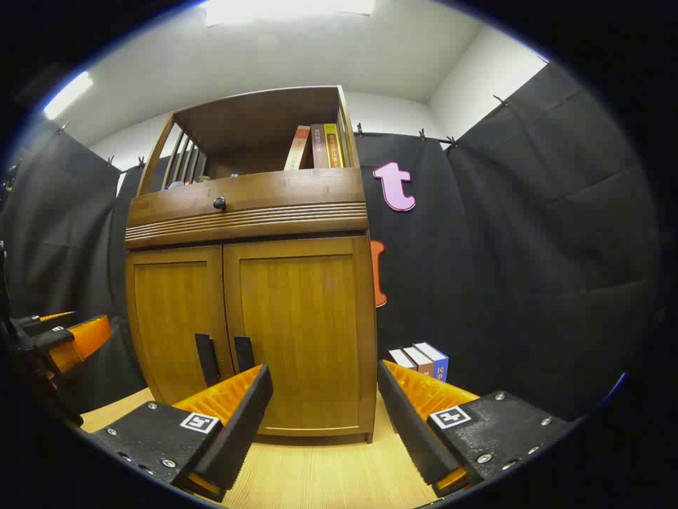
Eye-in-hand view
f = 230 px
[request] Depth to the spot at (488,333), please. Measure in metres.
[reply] 0.850 metres
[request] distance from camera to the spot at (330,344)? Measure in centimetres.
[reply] 38.6 centimetres
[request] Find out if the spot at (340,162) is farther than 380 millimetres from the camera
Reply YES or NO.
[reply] YES
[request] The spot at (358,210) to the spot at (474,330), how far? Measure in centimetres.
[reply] 93.7 centimetres
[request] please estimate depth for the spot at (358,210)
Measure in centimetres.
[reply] 42.3 centimetres
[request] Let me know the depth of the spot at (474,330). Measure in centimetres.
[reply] 89.9 centimetres
